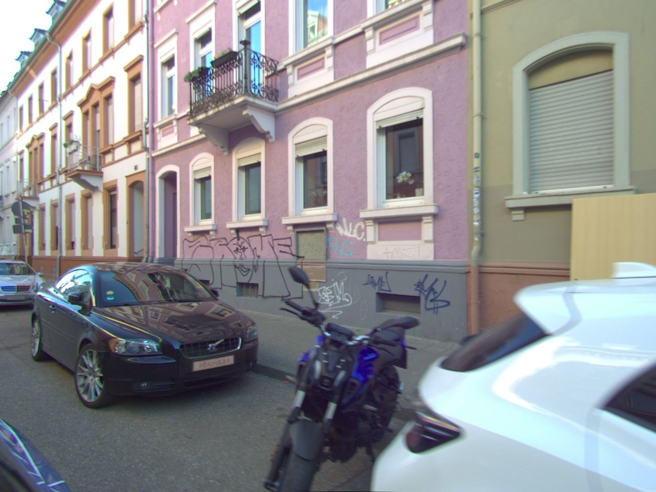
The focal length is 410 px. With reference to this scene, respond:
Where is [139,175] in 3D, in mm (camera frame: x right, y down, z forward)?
(-6275, -2278, 13980)

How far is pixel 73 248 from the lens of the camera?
63.9 ft

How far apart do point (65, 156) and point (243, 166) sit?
582 inches

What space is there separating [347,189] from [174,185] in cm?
803

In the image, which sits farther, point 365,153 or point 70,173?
point 70,173

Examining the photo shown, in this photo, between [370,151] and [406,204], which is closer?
[406,204]

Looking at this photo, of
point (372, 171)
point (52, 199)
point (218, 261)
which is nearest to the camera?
point (372, 171)

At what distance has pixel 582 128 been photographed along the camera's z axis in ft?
16.3

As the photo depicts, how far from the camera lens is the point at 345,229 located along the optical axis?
7.46 metres

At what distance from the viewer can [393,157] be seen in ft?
24.3

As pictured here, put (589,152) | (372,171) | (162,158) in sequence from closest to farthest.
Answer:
(589,152) < (372,171) < (162,158)

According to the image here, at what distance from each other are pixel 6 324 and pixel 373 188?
28.2 ft

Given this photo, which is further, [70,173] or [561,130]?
[70,173]

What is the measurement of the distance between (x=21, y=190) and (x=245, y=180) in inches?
797

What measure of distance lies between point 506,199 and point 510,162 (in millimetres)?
485

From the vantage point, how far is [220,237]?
10397 millimetres

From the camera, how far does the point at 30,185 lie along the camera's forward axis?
2473 cm

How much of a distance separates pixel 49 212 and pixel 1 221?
14.6 metres

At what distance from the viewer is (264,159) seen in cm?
912

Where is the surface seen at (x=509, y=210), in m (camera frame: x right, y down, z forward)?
(2.44, -0.47, 5.37)

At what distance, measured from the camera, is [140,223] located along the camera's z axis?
1501 centimetres

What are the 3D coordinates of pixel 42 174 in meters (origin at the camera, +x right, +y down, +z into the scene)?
(-16.08, -3.94, 23.84)

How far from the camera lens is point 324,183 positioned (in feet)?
29.6
